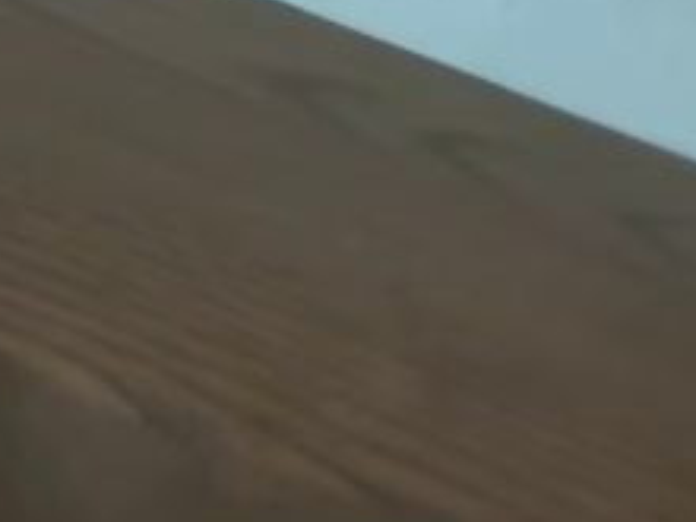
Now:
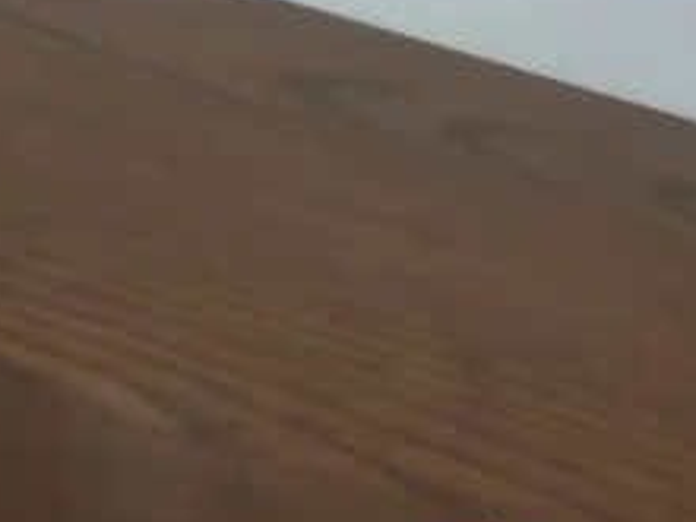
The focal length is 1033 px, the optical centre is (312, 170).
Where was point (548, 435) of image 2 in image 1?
[506, 450]
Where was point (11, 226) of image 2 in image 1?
out of view
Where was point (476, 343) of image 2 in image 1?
[440, 354]
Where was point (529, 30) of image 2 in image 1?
[511, 47]
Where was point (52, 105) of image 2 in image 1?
[32, 85]
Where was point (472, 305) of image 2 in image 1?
[439, 316]
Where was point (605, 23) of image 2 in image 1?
[586, 47]
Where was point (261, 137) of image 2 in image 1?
[239, 133]
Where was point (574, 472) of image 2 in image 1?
[529, 489]
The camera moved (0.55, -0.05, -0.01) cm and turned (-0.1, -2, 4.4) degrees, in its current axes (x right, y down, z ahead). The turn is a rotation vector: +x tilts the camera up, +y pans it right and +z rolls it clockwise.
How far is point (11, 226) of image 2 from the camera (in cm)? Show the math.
Match in image 1: out of view, so can't triangulate
Estimated depth ~ 37.8 cm
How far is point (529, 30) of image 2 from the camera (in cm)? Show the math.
Match in image 1: (511, 47)
Lens distortion: small
Without the rotation = (511, 47) rotated by (0.1, 2, -4.4) degrees = (538, 28)
Parallax in x = 538 - 529 = 9 px, too small to triangulate
Estimated depth ~ 61.3 cm
